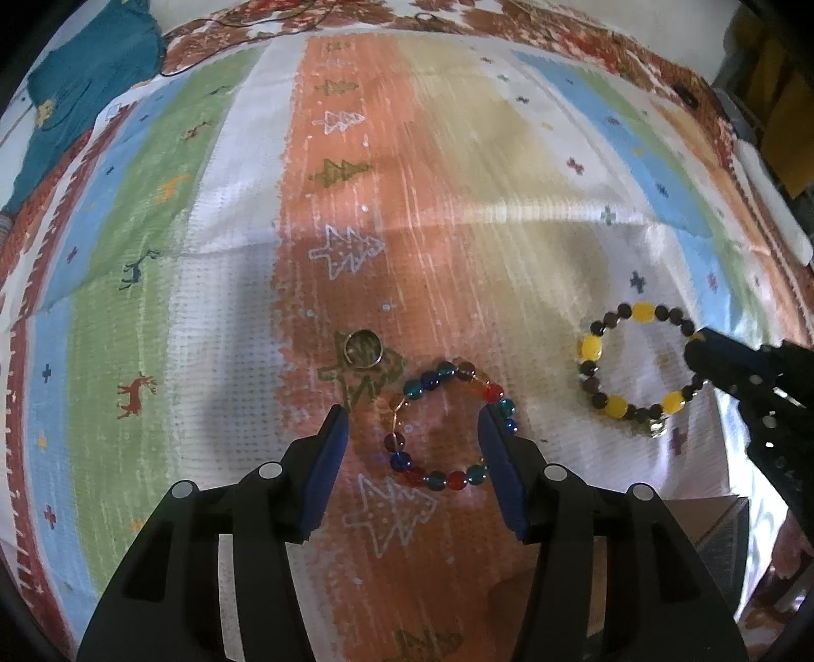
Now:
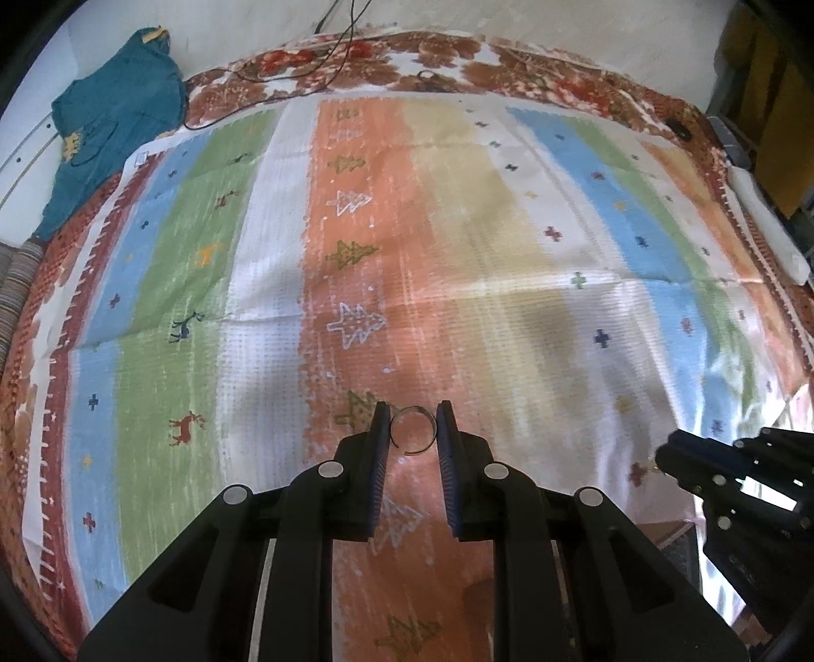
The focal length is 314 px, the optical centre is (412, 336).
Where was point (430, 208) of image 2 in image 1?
[434, 128]
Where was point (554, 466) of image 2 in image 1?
[593, 431]
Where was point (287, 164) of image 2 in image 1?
[268, 91]
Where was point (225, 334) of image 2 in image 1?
[181, 270]
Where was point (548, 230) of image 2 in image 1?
[570, 162]
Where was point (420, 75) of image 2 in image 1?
[417, 17]
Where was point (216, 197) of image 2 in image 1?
[187, 130]
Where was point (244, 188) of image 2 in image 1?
[218, 117]
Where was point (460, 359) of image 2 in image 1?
[480, 294]
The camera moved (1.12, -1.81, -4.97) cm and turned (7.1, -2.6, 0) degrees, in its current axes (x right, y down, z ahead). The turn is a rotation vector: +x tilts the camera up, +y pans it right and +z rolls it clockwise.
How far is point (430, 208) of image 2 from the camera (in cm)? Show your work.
Match in image 1: (434, 128)
Lens distortion: too large to triangulate
Depth ≈ 27.8 cm
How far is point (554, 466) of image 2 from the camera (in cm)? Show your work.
Match in image 1: (593, 431)
Lens distortion: too large to triangulate
Depth ≈ 18.4 cm
